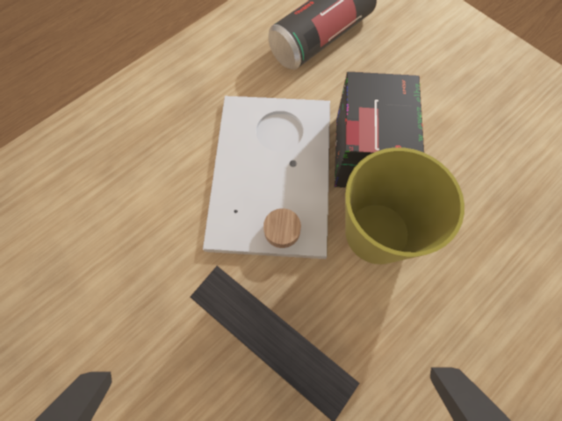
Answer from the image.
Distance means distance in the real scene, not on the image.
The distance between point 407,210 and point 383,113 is 4 inches.
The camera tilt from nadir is 21°.
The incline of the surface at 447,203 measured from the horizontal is 81°.
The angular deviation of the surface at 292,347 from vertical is 90°.
